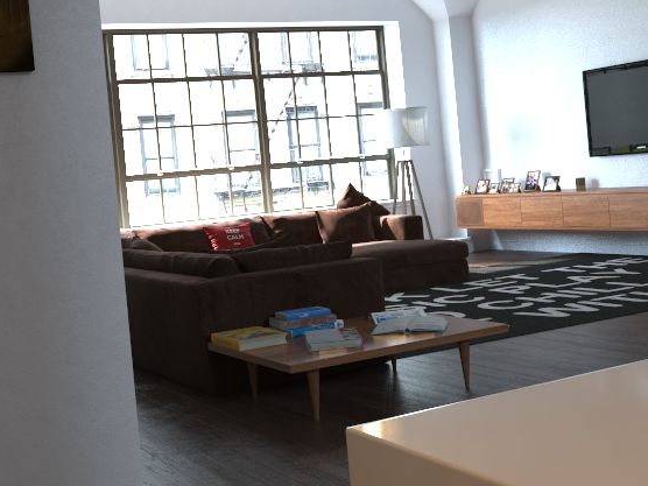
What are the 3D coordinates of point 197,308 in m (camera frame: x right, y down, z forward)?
(-0.60, 0.31, 4.88)

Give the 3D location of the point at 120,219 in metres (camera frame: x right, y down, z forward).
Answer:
(-1.97, -0.23, 10.00)

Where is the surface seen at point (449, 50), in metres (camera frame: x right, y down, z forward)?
(1.35, -2.08, 11.08)

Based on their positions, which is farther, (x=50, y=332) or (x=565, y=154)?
(x=565, y=154)

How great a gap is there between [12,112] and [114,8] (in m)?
7.39

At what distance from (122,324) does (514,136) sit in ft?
28.2

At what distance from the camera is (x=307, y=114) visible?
10937mm

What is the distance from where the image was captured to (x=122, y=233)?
873 cm

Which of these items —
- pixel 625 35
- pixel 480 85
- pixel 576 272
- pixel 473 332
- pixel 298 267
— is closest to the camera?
pixel 473 332

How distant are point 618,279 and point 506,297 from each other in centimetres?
105

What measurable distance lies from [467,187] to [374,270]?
5784mm

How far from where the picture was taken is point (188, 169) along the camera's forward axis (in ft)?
33.6

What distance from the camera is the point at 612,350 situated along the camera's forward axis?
5246mm

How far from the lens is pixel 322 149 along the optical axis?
11.0 m

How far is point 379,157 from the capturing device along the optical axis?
11.4 meters

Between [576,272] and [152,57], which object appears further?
[152,57]

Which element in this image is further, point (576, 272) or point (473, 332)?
point (576, 272)

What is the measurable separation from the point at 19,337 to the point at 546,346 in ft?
11.6

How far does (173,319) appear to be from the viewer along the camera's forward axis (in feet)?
16.9

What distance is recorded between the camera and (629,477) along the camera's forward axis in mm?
553

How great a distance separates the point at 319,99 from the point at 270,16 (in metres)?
1.13

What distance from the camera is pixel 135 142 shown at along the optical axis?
10.0 m

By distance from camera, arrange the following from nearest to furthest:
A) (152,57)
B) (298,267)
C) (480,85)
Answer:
(298,267), (152,57), (480,85)
